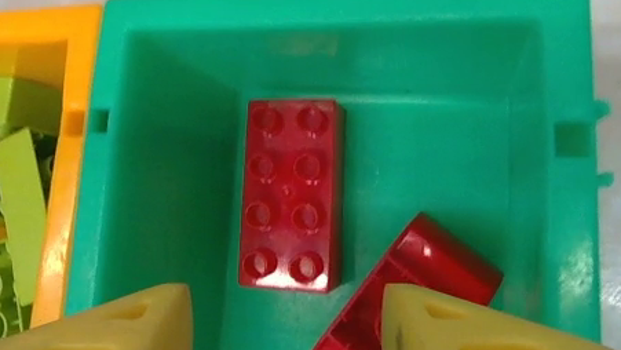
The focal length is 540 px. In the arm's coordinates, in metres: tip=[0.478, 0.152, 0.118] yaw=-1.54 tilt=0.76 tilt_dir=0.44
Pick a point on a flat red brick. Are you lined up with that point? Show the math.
Flat red brick: at (293, 193)
Going straight down, the gripper lands at: (375, 277)
Offset right in the picture ≈ -0.027 m
Offset up in the picture ≈ 0.026 m
Picture right, in the arm's axes = (cos(yaw), sin(yaw)) = (cos(-1.54), sin(-1.54)) = (0.031, -1.000)
Picture up, in the arm's axes = (-sin(yaw), cos(yaw)) = (1.000, 0.031)
Move = offset right * picture right + offset up * picture up = -0.027 * (0.031, -1.000) + 0.026 * (1.000, 0.031) = (0.025, 0.028) m
Target = tip + move = (0.478, 0.152) + (0.025, 0.028) = (0.503, 0.180) m
Distance to move = sqrt(0.025^2 + 0.028^2) = 0.038 m
Lined up (within 0.02 m)? 0.038 >= 0.02, so no
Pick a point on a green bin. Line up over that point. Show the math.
Green bin: at (449, 46)
Going straight down, the gripper lands at: (375, 277)
Offset right in the picture ≈ 0.028 m
Offset up in the picture ≈ 0.058 m
Picture right, in the arm's axes = (cos(yaw), sin(yaw)) = (cos(-1.54), sin(-1.54)) = (0.031, -1.000)
Picture up, in the arm's axes = (-sin(yaw), cos(yaw)) = (1.000, 0.031)
Move = offset right * picture right + offset up * picture up = 0.028 * (0.031, -1.000) + 0.058 * (1.000, 0.031) = (0.059, -0.026) m
Target = tip + move = (0.478, 0.152) + (0.059, -0.026) = (0.537, 0.126) m
Distance to move = sqrt(0.059^2 + (-0.026)^2) = 0.064 m
Lined up already (within 0.02 m)? 0.064 >= 0.02, so no
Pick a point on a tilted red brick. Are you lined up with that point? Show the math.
Tilted red brick: at (422, 270)
Going straight down, the gripper lands at: (375, 277)
Offset right in the picture ≈ 0.014 m
Offset up in the picture ≈ 0.002 m
Picture right, in the arm's axes = (cos(yaw), sin(yaw)) = (cos(-1.54), sin(-1.54)) = (0.031, -1.000)
Picture up, in the arm's axes = (-sin(yaw), cos(yaw)) = (1.000, 0.031)
Move = offset right * picture right + offset up * picture up = 0.014 * (0.031, -1.000) + 0.002 * (1.000, 0.031) = (0.002, -0.014) m
Target = tip + move = (0.478, 0.152) + (0.002, -0.014) = (0.480, 0.138) m
Distance to move = sqrt(0.002^2 + (-0.014)^2) = 0.014 m
Lined up (within 0.02 m)? 0.014 < 0.02, so yes
